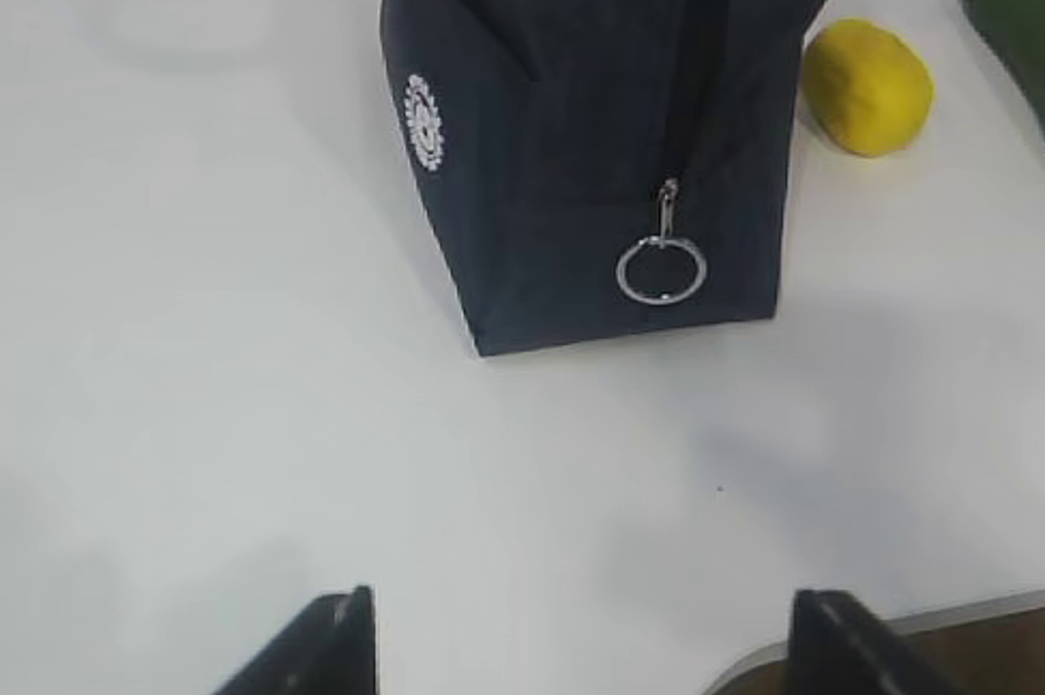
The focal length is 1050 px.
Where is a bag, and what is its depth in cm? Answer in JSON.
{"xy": [593, 65], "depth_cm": 28.7}
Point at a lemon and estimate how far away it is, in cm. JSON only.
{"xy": [865, 82], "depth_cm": 43.2}
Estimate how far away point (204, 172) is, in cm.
42.6
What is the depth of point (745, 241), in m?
0.351
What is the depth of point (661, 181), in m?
0.312
